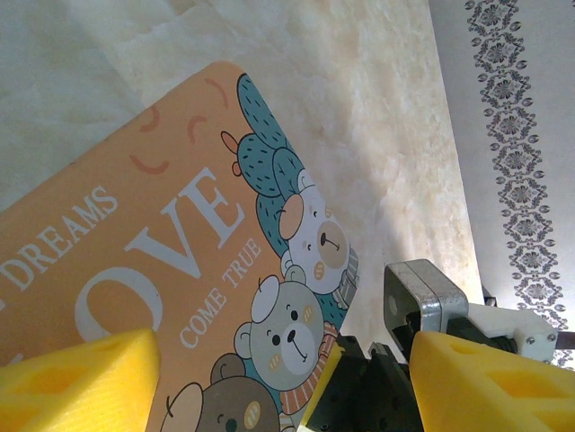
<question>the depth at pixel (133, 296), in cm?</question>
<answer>Pixel (133, 296) sits about 10.0 centimetres away.</answer>
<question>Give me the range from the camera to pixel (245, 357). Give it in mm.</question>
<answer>Depth: 128 millimetres.</answer>
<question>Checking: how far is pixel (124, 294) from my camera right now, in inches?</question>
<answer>About 3.9 inches from the camera.</answer>
